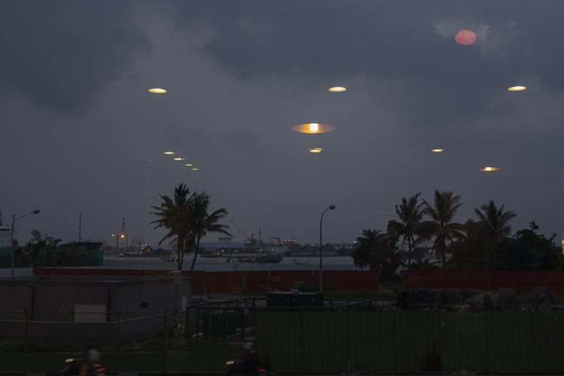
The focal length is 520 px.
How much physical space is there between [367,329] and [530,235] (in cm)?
4019

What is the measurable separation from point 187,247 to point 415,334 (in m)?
46.1

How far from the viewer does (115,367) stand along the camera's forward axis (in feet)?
59.0

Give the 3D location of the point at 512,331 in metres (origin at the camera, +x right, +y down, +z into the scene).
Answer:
(7.67, 4.79, 16.95)

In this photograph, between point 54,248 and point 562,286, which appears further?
point 54,248

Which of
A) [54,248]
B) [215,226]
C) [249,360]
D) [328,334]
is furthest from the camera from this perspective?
[54,248]

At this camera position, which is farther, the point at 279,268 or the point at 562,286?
the point at 279,268

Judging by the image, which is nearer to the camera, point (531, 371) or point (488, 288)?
point (531, 371)

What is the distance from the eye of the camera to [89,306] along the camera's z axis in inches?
961

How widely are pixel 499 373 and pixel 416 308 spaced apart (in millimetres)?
13642

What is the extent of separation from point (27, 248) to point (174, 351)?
60426mm

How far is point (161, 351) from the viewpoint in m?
20.0

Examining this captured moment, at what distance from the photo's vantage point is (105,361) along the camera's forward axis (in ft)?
59.3

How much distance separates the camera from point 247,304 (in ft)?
109

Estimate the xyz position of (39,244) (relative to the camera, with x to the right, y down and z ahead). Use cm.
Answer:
(-3198, 746, 7040)

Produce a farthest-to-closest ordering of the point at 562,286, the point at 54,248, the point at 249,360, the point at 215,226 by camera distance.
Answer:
the point at 54,248 > the point at 215,226 > the point at 562,286 > the point at 249,360

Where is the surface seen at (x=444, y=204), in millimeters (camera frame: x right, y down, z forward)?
(17529, 1785, 55094)

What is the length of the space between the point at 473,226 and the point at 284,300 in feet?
110

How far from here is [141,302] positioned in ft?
84.7

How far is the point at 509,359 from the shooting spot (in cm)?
1683

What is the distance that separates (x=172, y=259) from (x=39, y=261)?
64.1 feet

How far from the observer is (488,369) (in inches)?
665

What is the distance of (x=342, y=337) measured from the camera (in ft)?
56.9
